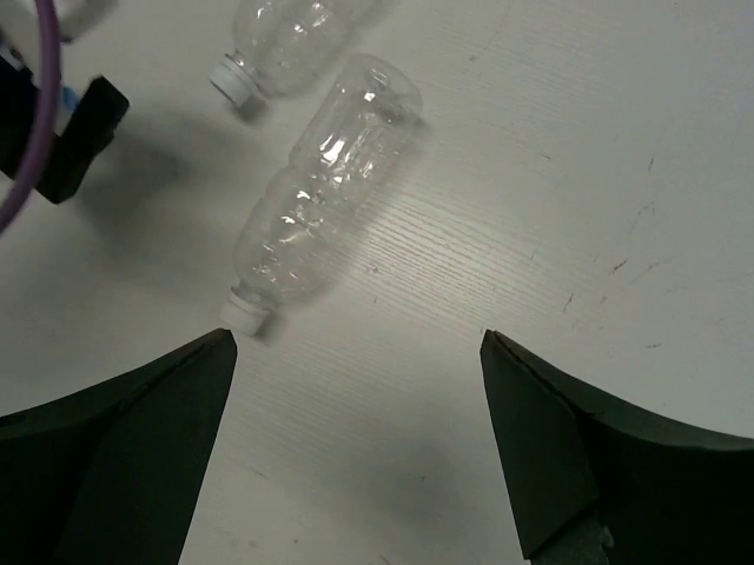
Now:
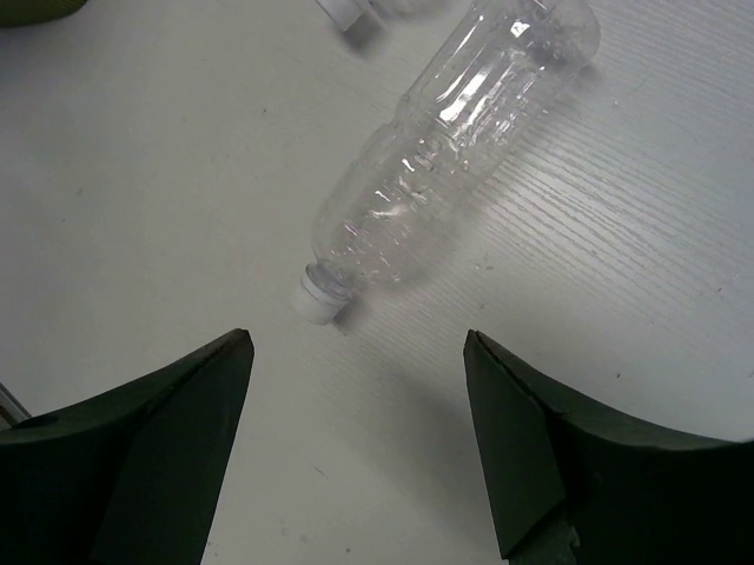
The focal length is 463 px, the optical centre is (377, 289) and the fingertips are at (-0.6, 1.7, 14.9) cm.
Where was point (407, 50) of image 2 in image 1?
[288, 118]
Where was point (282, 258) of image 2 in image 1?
[206, 290]
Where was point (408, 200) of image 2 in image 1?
[305, 228]
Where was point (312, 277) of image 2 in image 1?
[238, 293]
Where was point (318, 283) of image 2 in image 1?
[244, 296]
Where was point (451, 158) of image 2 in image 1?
[333, 192]
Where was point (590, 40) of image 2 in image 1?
[417, 103]
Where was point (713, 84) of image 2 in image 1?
[498, 126]
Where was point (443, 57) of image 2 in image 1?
[320, 117]
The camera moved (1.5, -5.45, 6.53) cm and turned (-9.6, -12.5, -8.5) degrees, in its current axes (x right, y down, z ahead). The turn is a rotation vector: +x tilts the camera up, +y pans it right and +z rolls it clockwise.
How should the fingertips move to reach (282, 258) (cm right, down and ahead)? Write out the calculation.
In image 1: (206, 290)
Lens distortion: small
Without the rotation = (206, 290) rotated by (9.6, 12.5, 8.5) degrees = (319, 197)
Parallax in y = 197 - 258 = -61 px
Pixels from centre = 197 - 289 = -92 px
Depth = (focal length * move down - pixels from centre * move ahead) / parallax = (463 * (-5.45) - (-92) * 6.53) / (-61) = (-2523.35 - (-600.76)) / (-61) = -1922.59 / (-61) = 31.5 cm
Right of the camera = (x - centre x) * depth / focal length = (282 - 377) * 31.5 / 463 = -6.5 cm
Down from the camera = (y - centre y) * depth / focal length = (258 - 289) * 31.5 / 463 = -2.1 cm
Offset = (right, down, depth) - fingertips = (-6.5, -2.1, 31.5) - (-0.6, 1.7, 14.9) = (-5.9, -3.8, 16.6) cm
Between the fingers? no
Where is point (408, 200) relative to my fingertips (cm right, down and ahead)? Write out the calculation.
In image 1: (305, 228)
Lens distortion: small
Without the rotation = (305, 228) rotated by (9.6, 12.5, 8.5) degrees = (422, 144)
Parallax in y = 144 - 200 = -56 px
Pixels from centre = 144 - 289 = -145 px
Depth = (focal length * move down - pixels from centre * move ahead) / parallax = (463 * (-5.45) - (-145) * 6.53) / (-56) = (-2523.35 - (-946.85)) / (-56) = -1576.5 / (-56) = 28.2 cm
Right of the camera = (x - centre x) * depth / focal length = (408 - 377) * 28.2 / 463 = 1.9 cm
Down from the camera = (y - centre y) * depth / focal length = (200 - 289) * 28.2 / 463 = -5.4 cm
Offset = (right, down, depth) - fingertips = (1.9, -5.4, 28.2) - (-0.6, 1.7, 14.9) = (2.5, -7.1, 13.3) cm
Between the fingers? no
